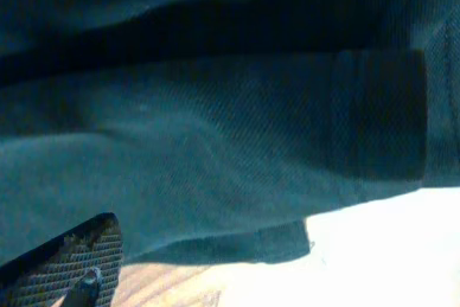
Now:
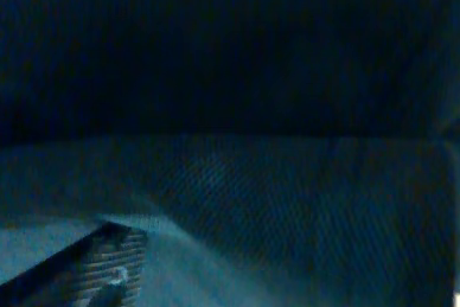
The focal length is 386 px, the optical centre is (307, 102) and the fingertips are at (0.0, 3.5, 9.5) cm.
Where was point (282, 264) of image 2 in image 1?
[307, 135]
